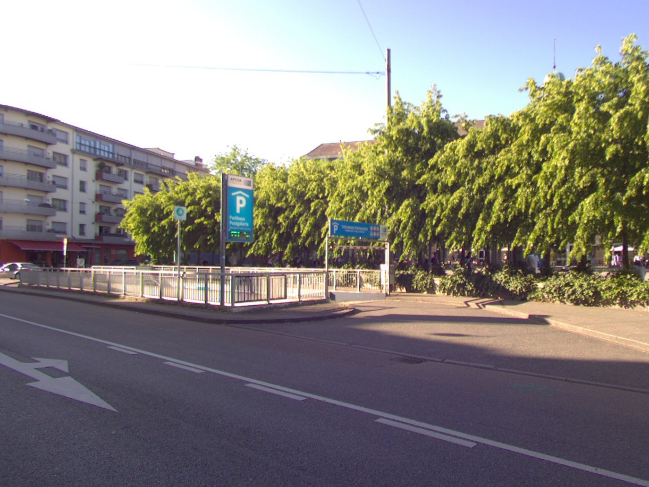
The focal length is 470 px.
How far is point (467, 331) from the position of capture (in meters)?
10.5

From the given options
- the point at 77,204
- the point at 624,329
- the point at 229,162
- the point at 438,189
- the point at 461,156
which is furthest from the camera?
the point at 77,204

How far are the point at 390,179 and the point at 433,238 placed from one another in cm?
300

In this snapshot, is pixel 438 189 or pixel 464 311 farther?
pixel 438 189

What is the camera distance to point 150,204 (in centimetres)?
3568

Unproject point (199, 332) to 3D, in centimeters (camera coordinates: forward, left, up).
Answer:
(1069, 280, -195)

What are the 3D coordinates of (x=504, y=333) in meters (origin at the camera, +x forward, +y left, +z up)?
(10.07, -3.93, -1.89)

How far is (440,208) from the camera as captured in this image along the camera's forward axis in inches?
695

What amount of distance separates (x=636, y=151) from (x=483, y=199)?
16.8ft

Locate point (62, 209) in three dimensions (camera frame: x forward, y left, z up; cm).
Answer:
(6150, 3333, 425)

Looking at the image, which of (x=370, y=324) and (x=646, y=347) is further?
(x=370, y=324)

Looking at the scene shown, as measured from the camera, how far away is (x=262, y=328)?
1144cm

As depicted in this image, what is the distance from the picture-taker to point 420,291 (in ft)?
66.9

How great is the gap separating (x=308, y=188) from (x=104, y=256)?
50.1m

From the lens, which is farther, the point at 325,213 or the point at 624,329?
the point at 325,213

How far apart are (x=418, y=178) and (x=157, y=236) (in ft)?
75.2

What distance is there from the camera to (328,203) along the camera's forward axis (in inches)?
1040

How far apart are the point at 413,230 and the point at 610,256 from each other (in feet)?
26.1

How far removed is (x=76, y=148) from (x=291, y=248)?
4775 centimetres

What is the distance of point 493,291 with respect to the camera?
1658 centimetres

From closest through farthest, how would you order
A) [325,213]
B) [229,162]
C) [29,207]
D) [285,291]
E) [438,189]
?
1. [285,291]
2. [438,189]
3. [325,213]
4. [229,162]
5. [29,207]

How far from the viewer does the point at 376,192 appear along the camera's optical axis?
2105 cm

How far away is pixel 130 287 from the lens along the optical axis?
1762 centimetres
